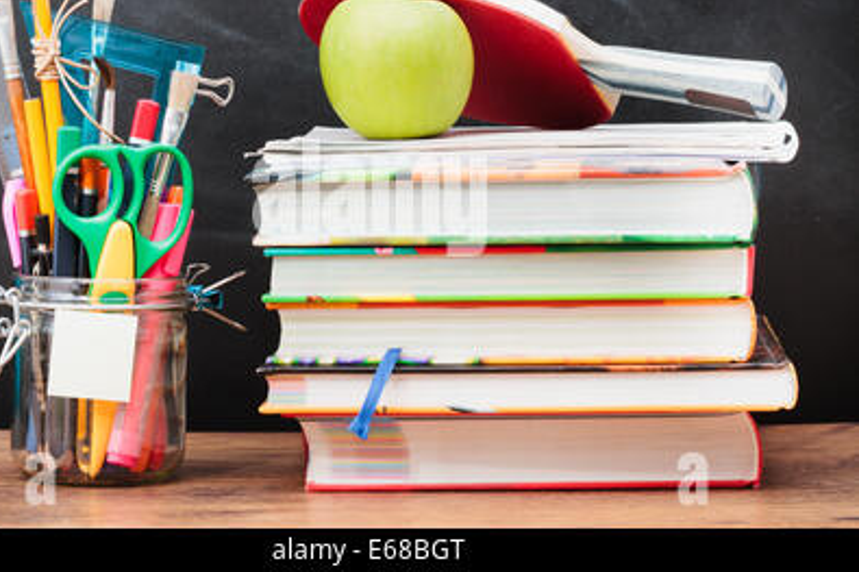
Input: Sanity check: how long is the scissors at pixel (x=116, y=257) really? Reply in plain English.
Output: Lengthwise, the scissors at pixel (x=116, y=257) comes in at around 162 mm.
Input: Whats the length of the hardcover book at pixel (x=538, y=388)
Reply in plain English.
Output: The length of the hardcover book at pixel (x=538, y=388) is about 252 mm.
